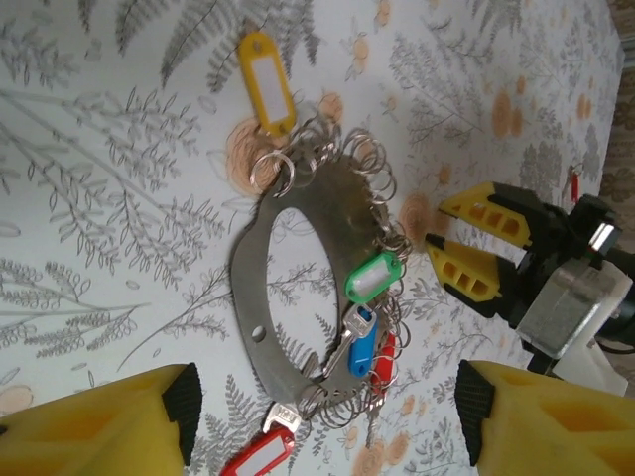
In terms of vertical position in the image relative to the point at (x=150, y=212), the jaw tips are further down.
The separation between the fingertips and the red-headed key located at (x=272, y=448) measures 16.0 centimetres.
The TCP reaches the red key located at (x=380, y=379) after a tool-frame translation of 4.3 centimetres to the right, 15.2 centimetres down and 14.8 centimetres forward.
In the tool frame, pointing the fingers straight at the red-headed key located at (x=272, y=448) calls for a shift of 3.0 centimetres to the left and 13.6 centimetres down.
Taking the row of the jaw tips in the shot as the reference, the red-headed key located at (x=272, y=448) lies below it.
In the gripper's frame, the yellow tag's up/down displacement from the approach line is 7.0 centimetres up.
